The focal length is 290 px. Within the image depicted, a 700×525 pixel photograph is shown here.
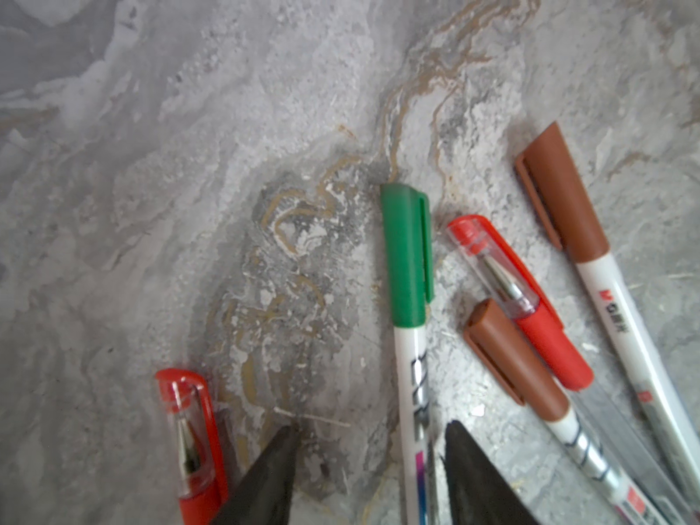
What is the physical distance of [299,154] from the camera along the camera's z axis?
9.4cm

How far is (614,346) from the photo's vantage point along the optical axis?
0.095 meters

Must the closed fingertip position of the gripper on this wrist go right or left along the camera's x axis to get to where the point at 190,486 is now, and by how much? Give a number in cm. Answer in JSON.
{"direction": "left", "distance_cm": 5.4}

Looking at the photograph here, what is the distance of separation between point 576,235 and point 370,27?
8.9 cm

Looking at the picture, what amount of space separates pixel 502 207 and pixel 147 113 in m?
0.114

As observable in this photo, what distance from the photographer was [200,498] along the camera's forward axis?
0.091 meters

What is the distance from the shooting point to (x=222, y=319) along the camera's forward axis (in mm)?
95

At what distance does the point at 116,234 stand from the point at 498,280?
0.388ft

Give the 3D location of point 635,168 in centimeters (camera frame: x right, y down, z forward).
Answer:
(9.8, -3.0, 9.4)

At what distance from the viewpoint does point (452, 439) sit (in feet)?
0.268

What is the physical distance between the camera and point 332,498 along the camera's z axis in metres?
0.095

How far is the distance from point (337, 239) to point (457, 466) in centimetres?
6.9

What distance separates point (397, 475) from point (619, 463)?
77mm

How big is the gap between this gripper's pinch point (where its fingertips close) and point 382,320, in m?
0.035

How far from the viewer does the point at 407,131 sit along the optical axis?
9.4cm

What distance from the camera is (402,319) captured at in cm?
8.9

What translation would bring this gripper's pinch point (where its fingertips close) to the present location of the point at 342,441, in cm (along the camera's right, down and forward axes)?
(-0.9, 0.2, 0.1)

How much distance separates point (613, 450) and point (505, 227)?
0.264 ft

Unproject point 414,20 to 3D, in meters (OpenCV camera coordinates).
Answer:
(0.021, -0.072, 0.094)

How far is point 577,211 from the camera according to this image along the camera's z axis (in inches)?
3.35

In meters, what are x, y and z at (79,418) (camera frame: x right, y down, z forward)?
(-0.082, 0.045, 0.095)

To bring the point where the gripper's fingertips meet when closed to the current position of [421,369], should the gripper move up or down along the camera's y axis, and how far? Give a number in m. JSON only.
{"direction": "up", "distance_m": 0.021}
